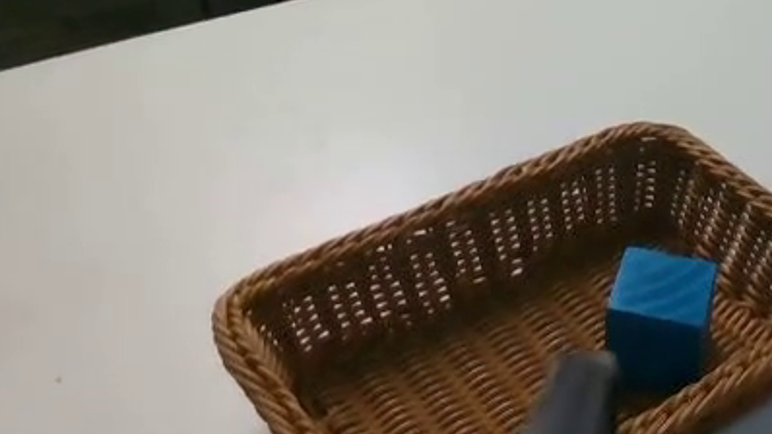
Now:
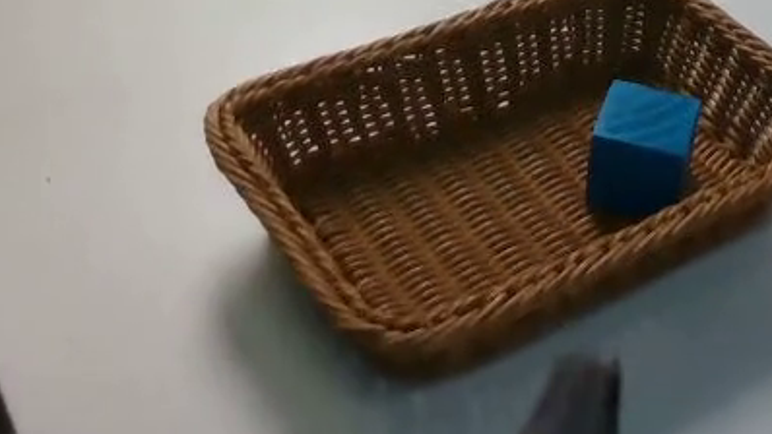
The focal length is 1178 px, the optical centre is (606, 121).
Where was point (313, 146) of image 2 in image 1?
[323, 331]
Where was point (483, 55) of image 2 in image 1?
[495, 224]
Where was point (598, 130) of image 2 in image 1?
[613, 302]
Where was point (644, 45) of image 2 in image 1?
[657, 201]
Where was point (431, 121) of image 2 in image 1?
[444, 295]
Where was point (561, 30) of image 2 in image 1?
[572, 192]
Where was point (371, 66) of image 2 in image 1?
[381, 245]
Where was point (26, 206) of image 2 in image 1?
[34, 410]
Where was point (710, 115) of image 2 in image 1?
[728, 272]
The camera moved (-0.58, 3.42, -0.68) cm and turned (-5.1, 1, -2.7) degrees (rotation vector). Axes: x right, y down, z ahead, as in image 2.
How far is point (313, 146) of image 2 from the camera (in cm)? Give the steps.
Match in image 1: (323, 331)
Lens distortion: small
With the camera's turn undone = (323, 331) rotated by (5.1, -1, 2.7) degrees = (297, 211)
Disparity in y = 211 − 146 = 65 px
Pixels from centre = 211 − 121 = 90 px
Depth = (focal length × move down − pixels from centre × move ahead) ÷ disparity = (1178 × 3.42 − 90 × (-0.68)) ÷ 65 = (4028.76 − (-61.2)) ÷ 65 = 4089.96 ÷ 65 = 62.9 cm
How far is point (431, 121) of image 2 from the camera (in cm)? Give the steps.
Match in image 1: (444, 295)
Lens distortion: small
With the camera's turn undone = (444, 295) rotated by (5.1, -1, 2.7) degrees = (419, 181)
Disparity in y = 181 − 121 = 60 px
Pixels from centre = 181 − 121 = 60 px
Depth = (focal length × move down − pixels from centre × move ahead) ÷ disparity = (1178 × 3.42 − 60 × (-0.68)) ÷ 60 = (4028.76 − (-40.8)) ÷ 60 = 4069.56 ÷ 60 = 67.8 cm
